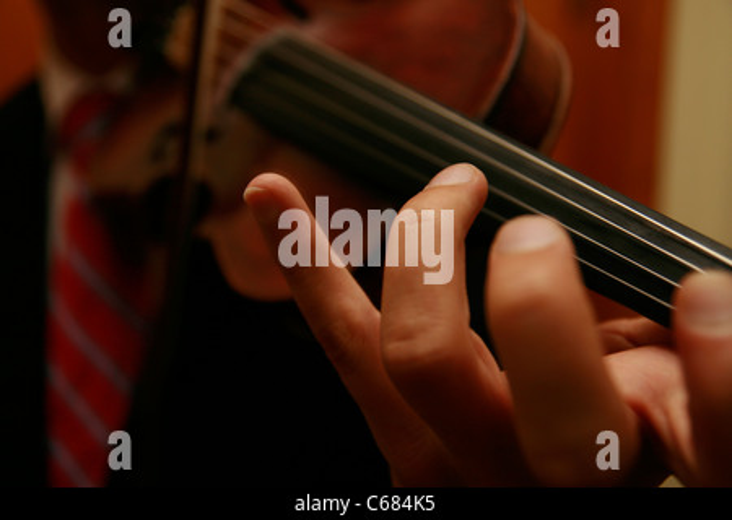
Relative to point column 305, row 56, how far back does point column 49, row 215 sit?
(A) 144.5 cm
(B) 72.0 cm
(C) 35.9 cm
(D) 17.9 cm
D

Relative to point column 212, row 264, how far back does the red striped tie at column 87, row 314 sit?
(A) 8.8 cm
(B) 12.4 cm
B

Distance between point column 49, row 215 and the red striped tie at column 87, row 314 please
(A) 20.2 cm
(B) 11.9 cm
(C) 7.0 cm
B

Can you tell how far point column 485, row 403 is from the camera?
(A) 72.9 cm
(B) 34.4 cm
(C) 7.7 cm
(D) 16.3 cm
B

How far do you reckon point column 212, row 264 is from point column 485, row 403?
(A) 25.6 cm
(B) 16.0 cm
A

